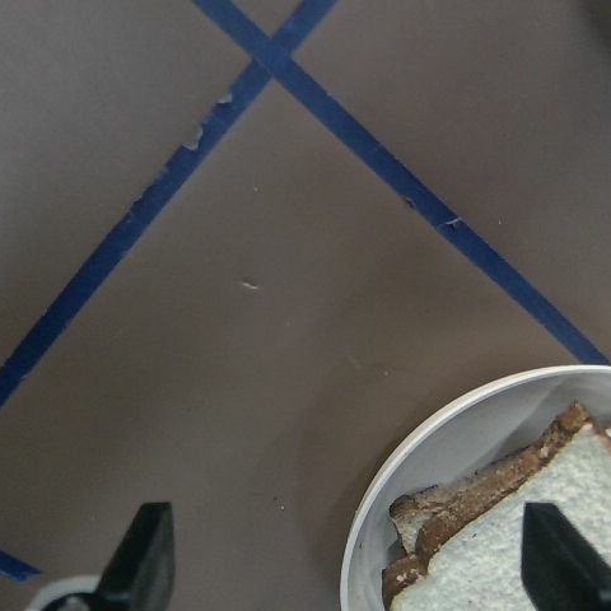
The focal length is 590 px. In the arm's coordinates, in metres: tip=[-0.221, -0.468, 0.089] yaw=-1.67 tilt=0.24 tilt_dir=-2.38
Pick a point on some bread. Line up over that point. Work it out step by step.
Bread: at (462, 560)
Spot straight below the gripper: (283, 377)
Gap right in the picture ~ 0.072 m
Gap up in the picture ~ -0.081 m
Picture right, in the arm's axes = (cos(yaw), sin(yaw)) = (cos(-1.67), sin(-1.67)) = (-0.099, -0.995)
Picture up, in the arm's axes = (-sin(yaw), cos(yaw)) = (0.995, -0.099)
Move = gap right * picture right + gap up * picture up = 0.072 * (-0.099, -0.995) + (-0.081) * (0.995, -0.099) = (-0.088, -0.064) m
New position = tip + move = (-0.221, -0.468) + (-0.088, -0.064) = (-0.309, -0.532) m
Distance to move = sqrt((-0.088)**2 + (-0.064)**2) = 0.109 m
Lined up before moving (within 0.02 m)? 0.109 >= 0.02, so no
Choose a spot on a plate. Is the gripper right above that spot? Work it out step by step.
Plate: at (504, 414)
Spot straight below the gripper: (283, 377)
Gap right in the picture ~ 0.104 m
Gap up in the picture ~ -0.027 m
Picture right, in the arm's axes = (cos(yaw), sin(yaw)) = (cos(-1.67), sin(-1.67)) = (-0.099, -0.995)
Picture up, in the arm's axes = (-sin(yaw), cos(yaw)) = (0.995, -0.099)
Move = gap right * picture right + gap up * picture up = 0.104 * (-0.099, -0.995) + (-0.027) * (0.995, -0.099) = (-0.037, -0.101) m
New position = tip + move = (-0.221, -0.468) + (-0.037, -0.101) = (-0.258, -0.569) m
Distance to move = sqrt((-0.037)**2 + (-0.101)**2) = 0.108 m
Lined up (within 0.02 m)? 0.108 >= 0.02, so no
